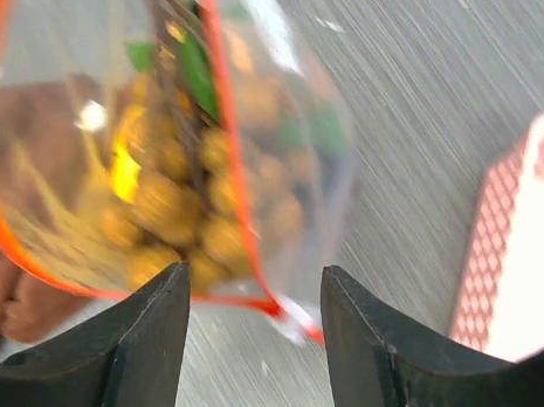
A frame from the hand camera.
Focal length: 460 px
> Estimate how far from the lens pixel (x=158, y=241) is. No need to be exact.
About 197 mm.
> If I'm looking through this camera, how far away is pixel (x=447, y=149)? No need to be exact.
About 391 mm.
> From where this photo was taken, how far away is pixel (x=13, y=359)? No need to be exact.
About 72 mm.
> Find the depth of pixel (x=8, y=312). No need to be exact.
About 319 mm.
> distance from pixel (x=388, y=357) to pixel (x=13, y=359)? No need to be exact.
About 61 mm.
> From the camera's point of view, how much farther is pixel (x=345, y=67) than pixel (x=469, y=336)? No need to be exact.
About 85 mm.
